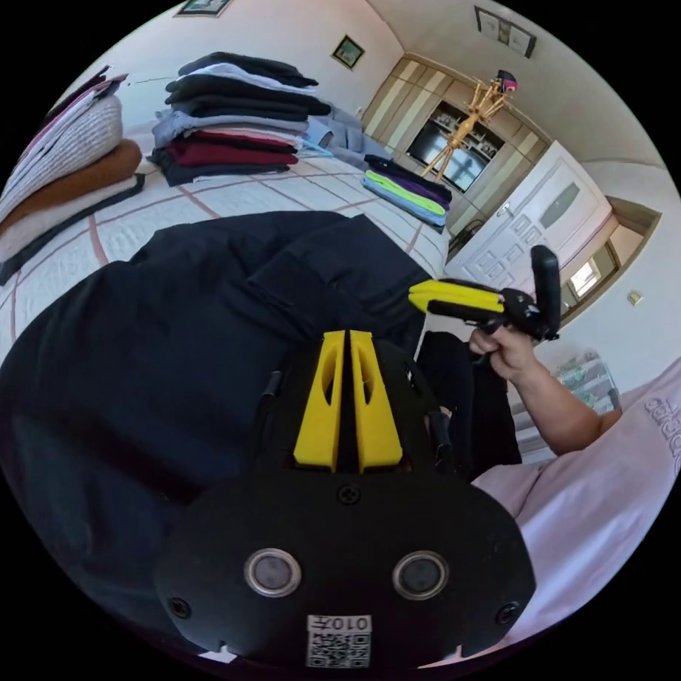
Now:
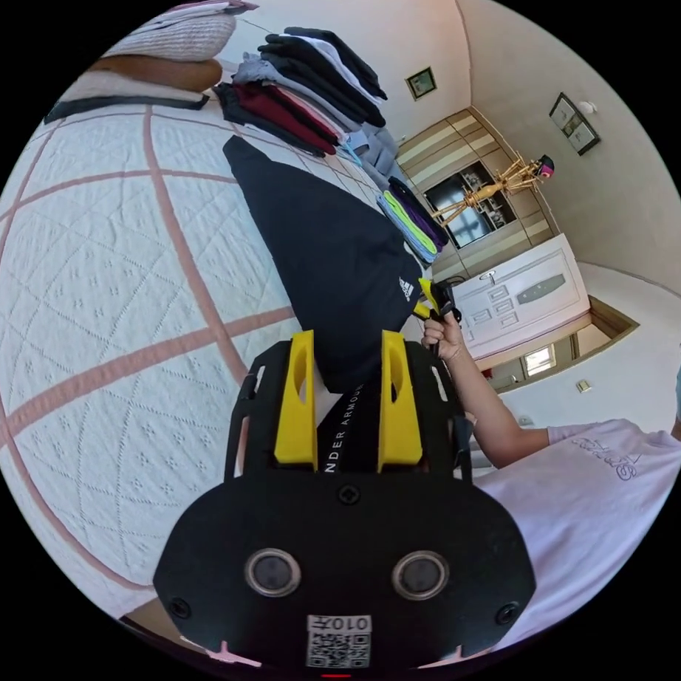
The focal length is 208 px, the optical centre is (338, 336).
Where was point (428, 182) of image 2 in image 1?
[405, 141]
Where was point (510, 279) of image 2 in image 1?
[526, 206]
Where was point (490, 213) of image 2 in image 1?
[478, 146]
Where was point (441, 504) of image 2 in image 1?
on the gripper
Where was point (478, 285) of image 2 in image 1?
[498, 223]
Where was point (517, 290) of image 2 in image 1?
[538, 215]
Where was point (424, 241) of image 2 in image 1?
[427, 205]
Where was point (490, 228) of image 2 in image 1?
[485, 160]
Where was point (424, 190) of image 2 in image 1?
[405, 149]
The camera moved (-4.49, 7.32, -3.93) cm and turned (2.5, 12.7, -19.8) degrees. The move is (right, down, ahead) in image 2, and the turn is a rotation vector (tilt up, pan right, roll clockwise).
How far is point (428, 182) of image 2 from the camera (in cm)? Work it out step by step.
Match in image 1: (405, 141)
Lens distortion: too large to triangulate
Depth: about 380.2 cm
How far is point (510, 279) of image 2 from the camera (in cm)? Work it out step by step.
Match in image 1: (526, 206)
Lens distortion: too large to triangulate
Depth: about 241.6 cm
